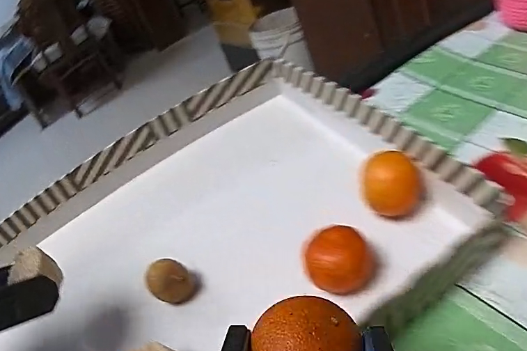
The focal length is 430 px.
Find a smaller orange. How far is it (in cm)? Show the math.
Pixel: (390, 177)
Endpoints: (388, 150), (395, 217)
Size in the image = √((395 − 388)² + (217 − 150)²) = 67 px
Actual size ≈ 3.5 cm
Depth = focal length × actual size / size in the image = 430 × 3.5 / 67 = 22.5 cm
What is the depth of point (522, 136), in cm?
25.3
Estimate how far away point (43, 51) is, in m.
2.508
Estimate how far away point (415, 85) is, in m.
0.327
